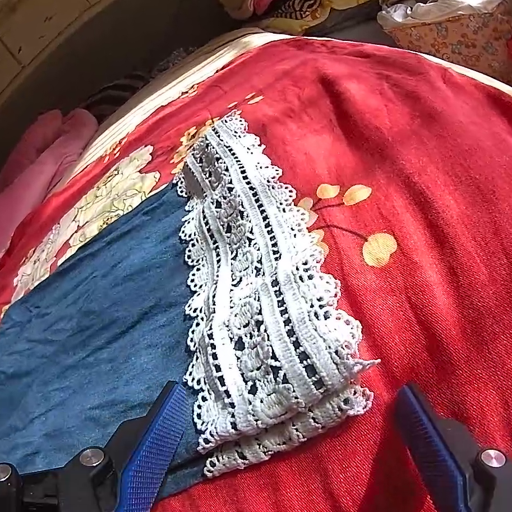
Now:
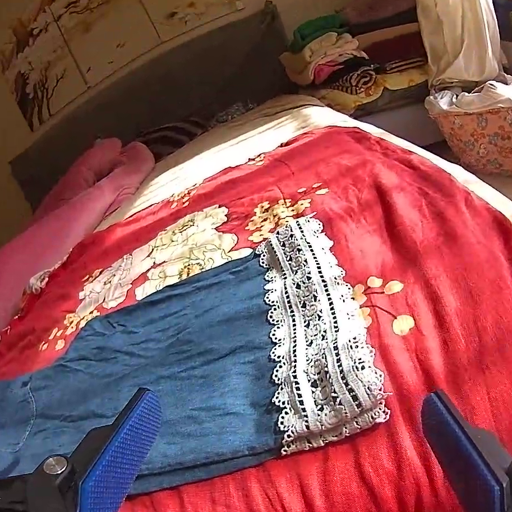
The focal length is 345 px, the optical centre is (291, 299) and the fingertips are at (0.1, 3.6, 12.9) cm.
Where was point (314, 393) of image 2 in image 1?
[239, 360]
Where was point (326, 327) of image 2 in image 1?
[260, 254]
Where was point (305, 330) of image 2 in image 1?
[231, 264]
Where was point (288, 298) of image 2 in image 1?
[208, 225]
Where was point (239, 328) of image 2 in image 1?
[150, 281]
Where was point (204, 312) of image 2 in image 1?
[111, 268]
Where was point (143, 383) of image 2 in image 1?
[49, 379]
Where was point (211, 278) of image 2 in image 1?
[123, 226]
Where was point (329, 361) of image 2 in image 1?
[264, 305]
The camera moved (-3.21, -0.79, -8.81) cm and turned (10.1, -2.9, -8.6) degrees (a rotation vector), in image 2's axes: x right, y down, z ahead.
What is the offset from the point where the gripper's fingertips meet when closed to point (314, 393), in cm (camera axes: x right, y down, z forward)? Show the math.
Same point in image 1: (239, 360)
Lens distortion: small
Without the rotation = (239, 360) rotated by (-10.1, 2.9, 8.6) degrees = (241, 417)
Parallax in x = 241 - 314 = -73 px
Pixels from centre = 241 - 291 = -50 px
Depth = (focal length × move right - pixels from centre × move ahead) / parallax = (345 × (-3.21) - (-50) × (-8.81)) / (-73) = (-1107.45 - 440.5) / (-73) = -1547.95 / (-73) = 21.2 cm
Right of the camera ≈ 1.5 cm
Down from the camera ≈ 5.9 cm
Offset = (right, down, depth) - fingertips = (1.5, 5.9, 21.2) - (0.1, 3.6, 12.9) = (1.4, 2.3, 8.3) cm
Between the fingers? no
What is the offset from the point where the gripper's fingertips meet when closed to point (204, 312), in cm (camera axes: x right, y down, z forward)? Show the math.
Same point in image 1: (111, 268)
Lens distortion: too large to triangulate
Depth ≈ 30.2 cm
Right of the camera ≈ -7.8 cm
Down from the camera ≈ 1.1 cm
Offset = (right, down, depth) - fingertips = (-7.8, 1.1, 30.2) - (0.1, 3.6, 12.9) = (-7.9, -2.5, 17.3) cm
Between the fingers? no
